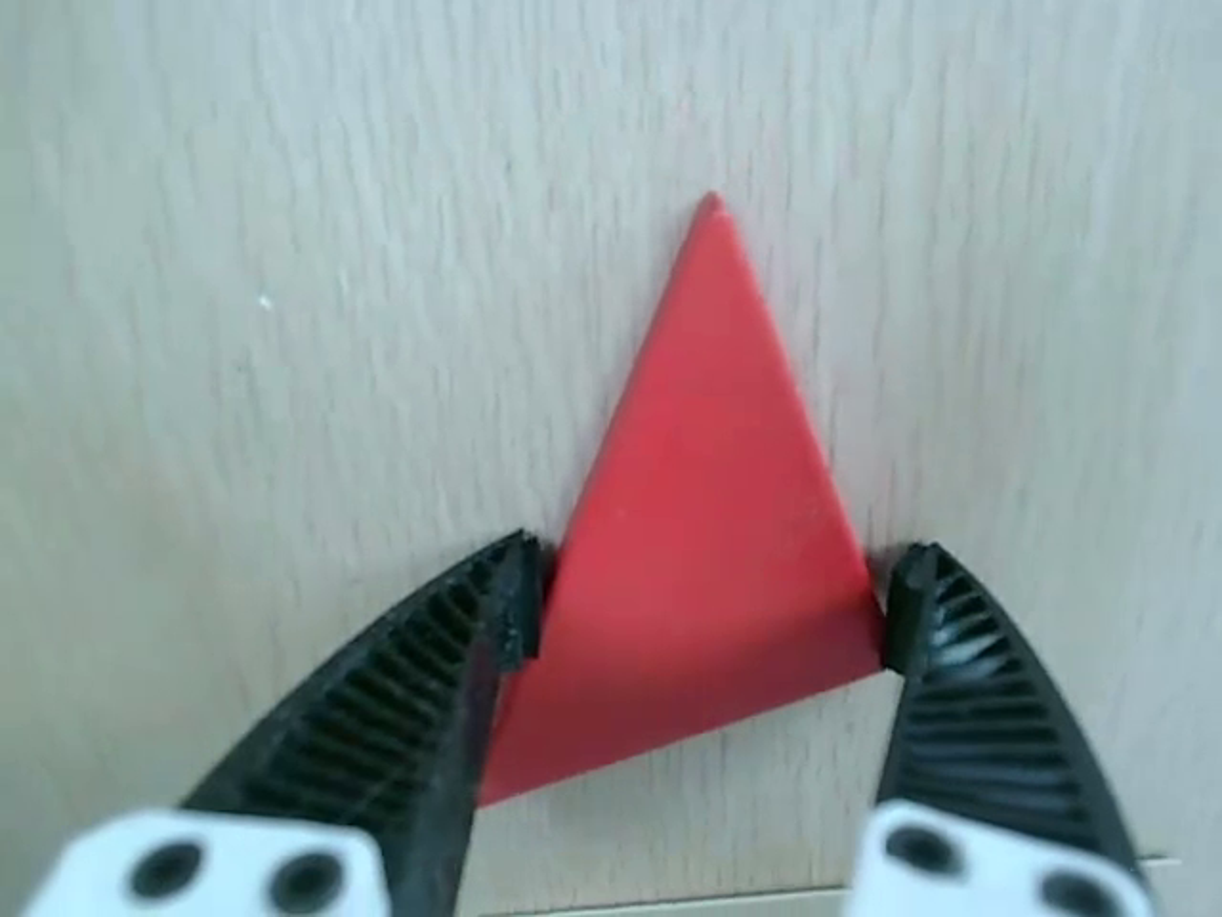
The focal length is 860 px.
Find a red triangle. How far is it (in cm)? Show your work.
Location: (711, 602)
Edges: (583, 493), (874, 598)
Size in the image = sqrt((874 - 583)^2 + (598 - 493)^2) = 309 px
Physical size: about 4.2 cm
Depth = focal length * physical size / size in the image = 860 * 4.2 / 309 = 11.7 cm
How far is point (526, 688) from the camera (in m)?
0.12
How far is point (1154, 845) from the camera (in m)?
0.14
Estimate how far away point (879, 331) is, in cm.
10.8
